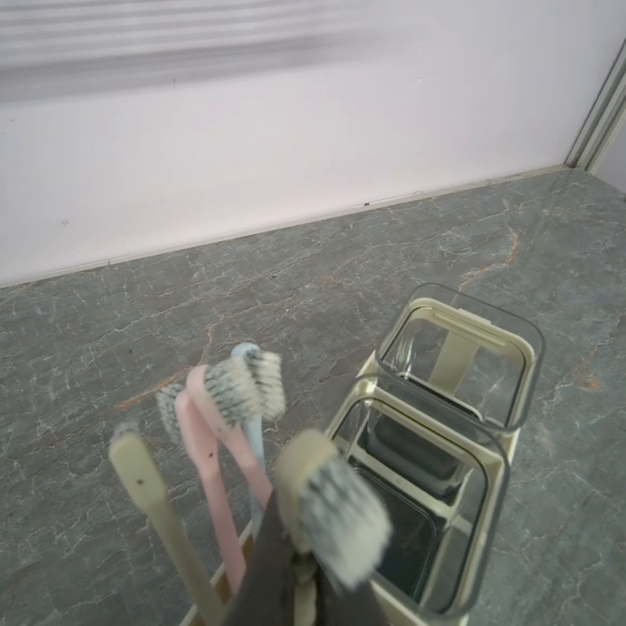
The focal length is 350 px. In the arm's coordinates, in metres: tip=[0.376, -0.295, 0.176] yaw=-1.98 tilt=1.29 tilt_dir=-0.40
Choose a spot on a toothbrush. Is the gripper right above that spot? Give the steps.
Toothbrush: pixel (131, 459)
Spot straight below the gripper: (294, 507)
Gap right in the picture ≈ -0.048 m
Gap up in the picture ≈ 0.012 m
Picture right, in the arm's axes = (cos(yaw), sin(yaw)) = (cos(-1.98), sin(-1.98)) = (-0.398, -0.917)
Picture up, in the arm's axes = (-sin(yaw), cos(yaw)) = (0.917, -0.398)
Move = gap right · picture right + gap up · picture up = -0.048 · (-0.398, -0.917) + 0.012 · (0.917, -0.398) = (0.030, 0.039) m
New position = tip + move = (0.376, -0.295) + (0.030, 0.039) = (0.406, -0.256) m
Length of the move = √(0.030² + 0.039²) = 0.049 m
Lined up (within 0.02 m)? 0.049 ≥ 0.02, so no
